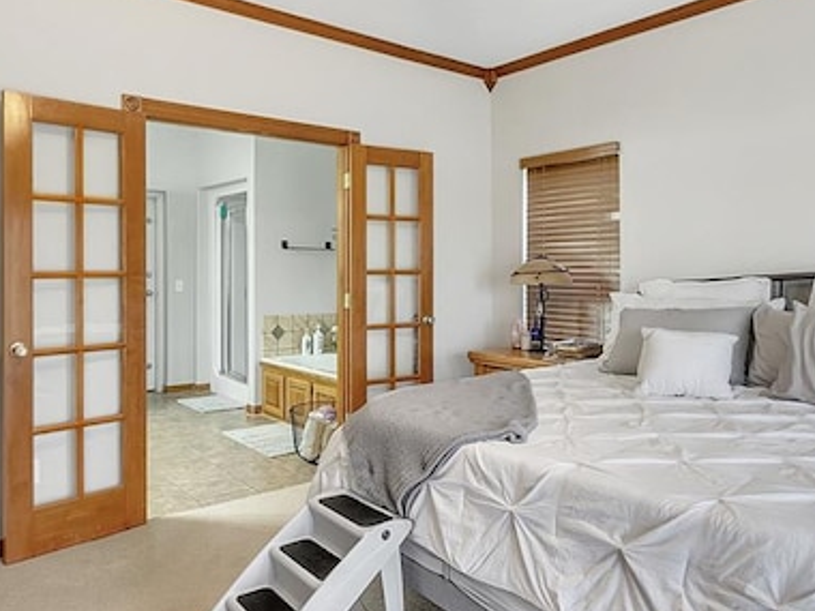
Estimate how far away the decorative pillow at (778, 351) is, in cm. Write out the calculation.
Edge pixels: (778, 307), (759, 387)
True span ≈ 35.7 cm
Span in pixels = sqrt((778 - 759)^2 + (387 - 307)^2) = 82 px
Focal length ≈ 660 px
Depth = focal length * true span / span in pixels = 660 * 35.7 / 82 = 287.3 cm
